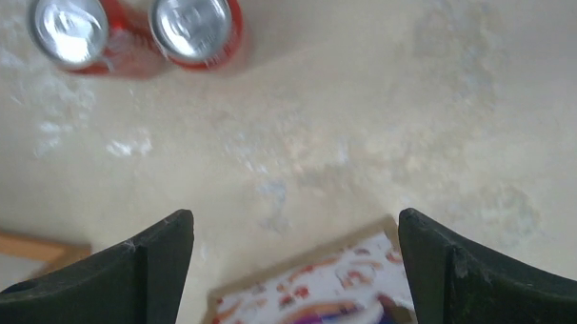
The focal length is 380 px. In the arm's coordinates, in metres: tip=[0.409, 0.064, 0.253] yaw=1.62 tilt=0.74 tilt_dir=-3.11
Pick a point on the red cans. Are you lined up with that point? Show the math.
Red cans: pixel (193, 19)
Where the gripper would land if it went straight down: (294, 156)
Gap right in the picture ≈ -0.066 m
Gap up in the picture ≈ 0.103 m
Picture right, in the arm's axes = (cos(yaw), sin(yaw)) = (cos(1.62), sin(1.62)) = (-0.049, 0.999)
Picture up, in the arm's axes = (-sin(yaw), cos(yaw)) = (-0.999, -0.049)
Move = gap right × picture right + gap up × picture up = -0.066 × (-0.049, 0.999) + 0.103 × (-0.999, -0.049) = (-0.100, -0.071) m
New position = tip + move = (0.409, 0.064) + (-0.100, -0.071) = (0.309, -0.007) m
Distance to move = √((-0.100)² + (-0.071)²) = 0.123 m
Lined up (within 0.02 m)? 0.123 ≥ 0.02, so no
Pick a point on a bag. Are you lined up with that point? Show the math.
Bag: pixel (310, 275)
Where the gripper would land if it went straight down: (294, 156)
Gap right in the picture ≈ 0.014 m
Gap up in the picture ≈ -0.101 m
Picture right, in the arm's axes = (cos(yaw), sin(yaw)) = (cos(1.62), sin(1.62)) = (-0.049, 0.999)
Picture up, in the arm's axes = (-sin(yaw), cos(yaw)) = (-0.999, -0.049)
Move = gap right × picture right + gap up × picture up = 0.014 × (-0.049, 0.999) + (-0.101) × (-0.999, -0.049) = (0.100, 0.019) m
New position = tip + move = (0.409, 0.064) + (0.100, 0.019) = (0.509, 0.083) m
Distance to move = √(0.100² + 0.019²) = 0.102 m
Lined up (within 0.02 m)? 0.102 ≥ 0.02, so no
